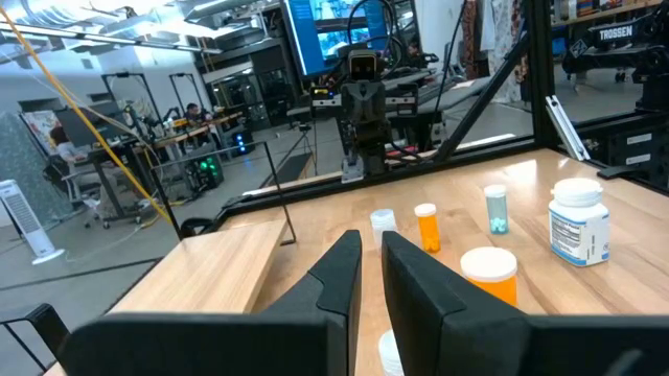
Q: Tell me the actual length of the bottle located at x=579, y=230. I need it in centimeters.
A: 9.1 cm
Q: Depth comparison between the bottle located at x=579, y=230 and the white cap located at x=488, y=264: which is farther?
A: The bottle
